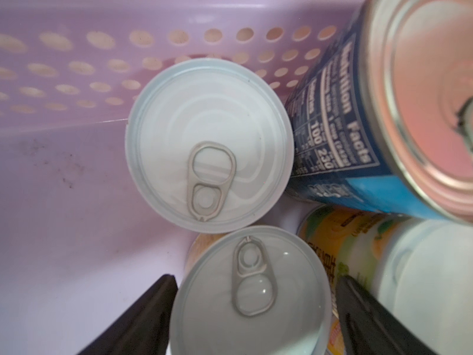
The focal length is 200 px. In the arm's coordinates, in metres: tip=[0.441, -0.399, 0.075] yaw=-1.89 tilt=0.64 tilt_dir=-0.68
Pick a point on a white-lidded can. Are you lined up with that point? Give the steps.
White-lidded can: pixel (248, 292)
Going straight down, the gripper lands at: (256, 286)
Offset right in the image: about -0.004 m
Offset up in the image: about 0.000 m
Image right, in the arm's axes = (cos(yaw), sin(yaw)) = (cos(-1.89), sin(-1.89)) = (-0.314, -0.949)
Image up, in the arm's axes = (-sin(yaw), cos(yaw)) = (0.949, -0.314)
Move = offset right * image right + offset up * image up = -0.004 * (-0.314, -0.949) + 0.000 * (0.949, -0.314) = (0.001, 0.004) m
Target = tip + move = (0.441, -0.399) + (0.001, 0.004) = (0.442, -0.395) m
Length of the move = sqrt(0.001^2 + 0.004^2) = 0.004 m
Lined up (within 0.02 m)? 0.004 < 0.02, so yes
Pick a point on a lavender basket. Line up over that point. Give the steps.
Lavender basket: pixel (63, 77)
Going straight down, the gripper lands at: (256, 286)
Offset right in the image: about -0.090 m
Offset up in the image: about 0.091 m
Image right, in the arm's axes = (cos(yaw), sin(yaw)) = (cos(-1.89), sin(-1.89)) = (-0.314, -0.949)
Image up, in the arm's axes = (-sin(yaw), cos(yaw)) = (0.949, -0.314)
Move = offset right * image right + offset up * image up = -0.090 * (-0.314, -0.949) + 0.091 * (0.949, -0.314) = (0.115, 0.057) m
Target = tip + move = (0.441, -0.399) + (0.115, 0.057) = (0.556, -0.342) m
Length of the move = sqrt(0.115^2 + 0.057^2) = 0.128 m
Lined up to begin with (within 0.02 m)? 0.128 >= 0.02, so no
